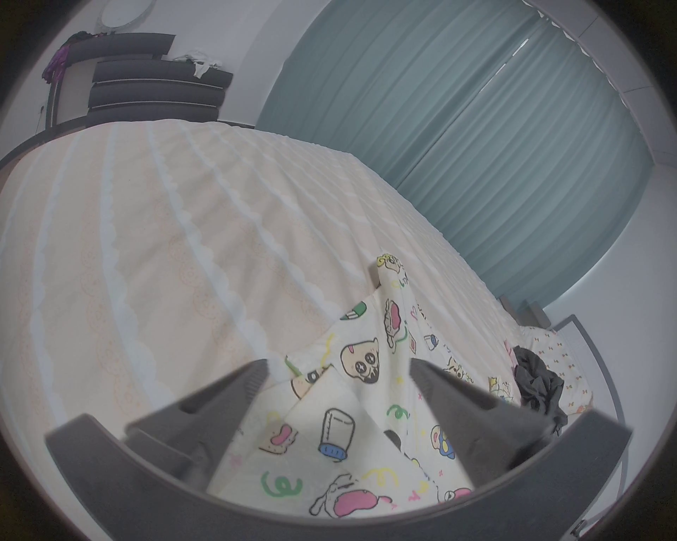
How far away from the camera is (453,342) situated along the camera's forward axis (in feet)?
0.951

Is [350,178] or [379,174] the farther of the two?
[379,174]

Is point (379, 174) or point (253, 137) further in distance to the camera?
point (379, 174)

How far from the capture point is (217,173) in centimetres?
22.0

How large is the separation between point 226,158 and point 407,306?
1.239 feet

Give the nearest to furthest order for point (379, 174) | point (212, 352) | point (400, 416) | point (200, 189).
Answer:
1. point (212, 352)
2. point (400, 416)
3. point (200, 189)
4. point (379, 174)

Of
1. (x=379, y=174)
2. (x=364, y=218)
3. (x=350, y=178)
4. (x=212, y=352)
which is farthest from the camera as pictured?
(x=379, y=174)

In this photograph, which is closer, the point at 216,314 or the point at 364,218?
the point at 216,314

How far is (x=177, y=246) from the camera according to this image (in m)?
0.128

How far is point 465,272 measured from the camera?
0.762 m

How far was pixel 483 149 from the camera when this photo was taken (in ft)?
2.954

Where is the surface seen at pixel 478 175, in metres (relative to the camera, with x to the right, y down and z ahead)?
(0.991, -0.668, 0.997)

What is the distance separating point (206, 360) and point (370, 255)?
25.8 centimetres

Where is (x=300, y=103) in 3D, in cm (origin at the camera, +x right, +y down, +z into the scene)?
(-33.8, -152.8, 128.6)

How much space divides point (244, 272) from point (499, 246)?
1.641m

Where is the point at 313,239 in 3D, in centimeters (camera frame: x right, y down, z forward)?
(-3.2, -4.2, 24.4)

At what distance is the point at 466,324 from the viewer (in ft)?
1.245

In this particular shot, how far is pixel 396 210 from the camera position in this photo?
670mm

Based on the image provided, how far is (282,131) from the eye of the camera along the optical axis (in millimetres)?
1496

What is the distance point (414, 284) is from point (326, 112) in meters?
1.673

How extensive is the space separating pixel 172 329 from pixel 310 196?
29.9 centimetres

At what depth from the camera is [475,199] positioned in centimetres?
107.4

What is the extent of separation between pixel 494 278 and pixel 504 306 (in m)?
0.257
